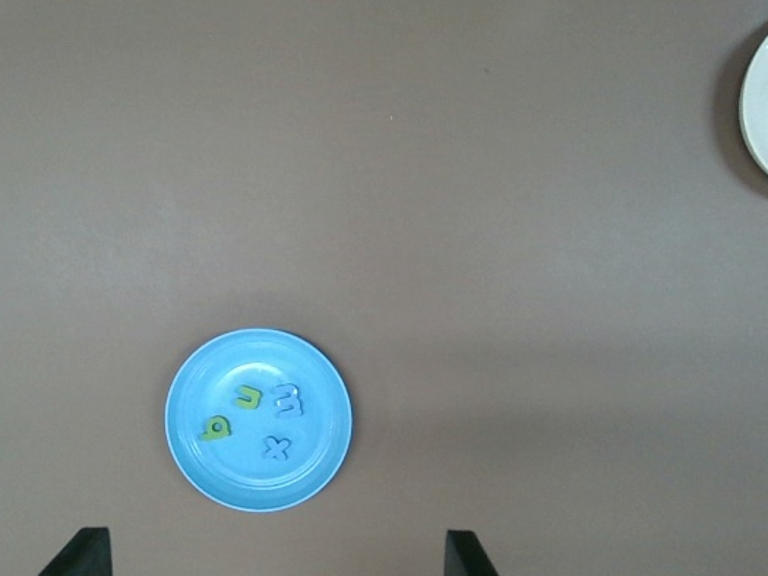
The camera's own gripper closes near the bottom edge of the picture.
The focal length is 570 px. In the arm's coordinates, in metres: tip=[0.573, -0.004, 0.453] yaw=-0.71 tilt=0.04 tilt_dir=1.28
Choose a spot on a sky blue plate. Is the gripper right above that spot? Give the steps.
Sky blue plate: at (312, 360)
Spot straight below the gripper: (311, 382)
Gap right in the picture ≈ 0.001 m
Gap up in the picture ≈ 0.025 m
Picture right, in the arm's axes = (cos(yaw), sin(yaw)) = (cos(-0.71), sin(-0.71)) = (0.758, -0.652)
Picture up, in the arm's axes = (-sin(yaw), cos(yaw)) = (0.652, 0.758)
Move = gap right × picture right + gap up × picture up = 0.001 × (0.758, -0.652) + 0.025 × (0.652, 0.758) = (0.017, 0.018) m
New position = tip + move = (0.573, -0.004) + (0.017, 0.018) = (0.590, 0.014) m
Length of the move = √(0.017² + 0.018²) = 0.025 m
Lined up (within 0.02 m)? 0.025 ≥ 0.02, so no
